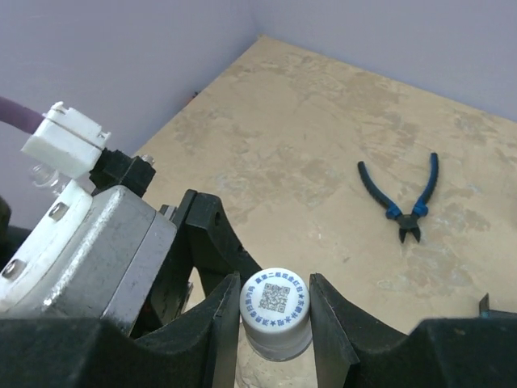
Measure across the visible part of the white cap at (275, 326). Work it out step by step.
Actual size ~ 3.5 cm
Endpoints: (273, 268), (277, 360)
Size in pixels = sqrt((277 - 273)**2 + (360 - 268)**2) = 92 px
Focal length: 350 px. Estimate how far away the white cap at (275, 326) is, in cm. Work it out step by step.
Depth = focal length * actual size / size in pixels = 350 * 3.5 / 92 = 13.3 cm
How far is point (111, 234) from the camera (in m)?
0.10
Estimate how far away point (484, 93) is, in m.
0.54
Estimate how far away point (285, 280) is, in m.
0.14
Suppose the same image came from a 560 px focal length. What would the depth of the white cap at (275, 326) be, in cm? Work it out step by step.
Depth = focal length * actual size / size in pixels = 560 * 3.5 / 92 = 21.3 cm
